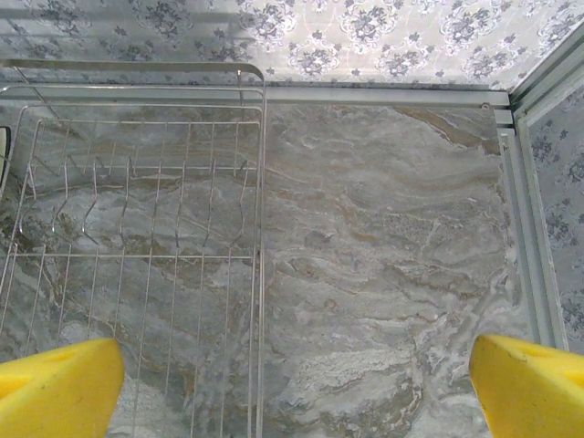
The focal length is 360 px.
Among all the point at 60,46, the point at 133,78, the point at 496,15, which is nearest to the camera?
the point at 496,15

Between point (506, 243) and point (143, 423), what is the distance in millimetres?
471

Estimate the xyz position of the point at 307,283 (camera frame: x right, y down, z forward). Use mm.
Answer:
(17, 75, 422)

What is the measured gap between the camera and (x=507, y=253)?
0.437m

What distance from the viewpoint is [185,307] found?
411 mm

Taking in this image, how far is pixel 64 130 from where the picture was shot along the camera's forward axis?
0.467 meters

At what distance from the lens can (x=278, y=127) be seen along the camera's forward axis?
1.559 ft

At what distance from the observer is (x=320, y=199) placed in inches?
17.69

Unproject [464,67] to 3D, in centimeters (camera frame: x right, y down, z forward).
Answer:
(22.8, -20.4, 47.2)

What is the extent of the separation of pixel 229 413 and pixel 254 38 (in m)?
0.430

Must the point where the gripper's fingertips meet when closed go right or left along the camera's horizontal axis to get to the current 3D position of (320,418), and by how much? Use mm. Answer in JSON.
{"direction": "right", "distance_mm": 29}

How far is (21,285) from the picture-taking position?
41.4cm

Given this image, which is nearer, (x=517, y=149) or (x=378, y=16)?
(x=378, y=16)

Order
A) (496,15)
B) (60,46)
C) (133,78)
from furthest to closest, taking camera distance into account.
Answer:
1. (133,78)
2. (60,46)
3. (496,15)

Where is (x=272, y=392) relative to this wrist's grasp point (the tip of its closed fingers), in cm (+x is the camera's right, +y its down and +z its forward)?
(-2.4, 15.5, 29.6)

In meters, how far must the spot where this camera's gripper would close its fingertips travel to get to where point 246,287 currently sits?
0.334

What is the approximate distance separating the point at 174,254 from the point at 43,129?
25.2 cm

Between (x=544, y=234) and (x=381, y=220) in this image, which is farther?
(x=544, y=234)

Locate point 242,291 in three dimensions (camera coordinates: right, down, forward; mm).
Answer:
(-60, 84, 418)

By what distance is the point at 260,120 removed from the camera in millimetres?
475

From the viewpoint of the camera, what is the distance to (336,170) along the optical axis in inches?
18.13

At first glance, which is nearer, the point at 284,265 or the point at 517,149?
the point at 284,265

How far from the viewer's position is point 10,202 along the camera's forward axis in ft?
1.443

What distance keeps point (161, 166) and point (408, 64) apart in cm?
34.9

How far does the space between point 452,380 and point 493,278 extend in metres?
0.130

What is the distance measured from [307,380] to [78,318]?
0.271m

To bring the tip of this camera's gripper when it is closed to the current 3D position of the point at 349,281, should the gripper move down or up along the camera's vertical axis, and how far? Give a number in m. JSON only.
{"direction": "down", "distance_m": 0.038}
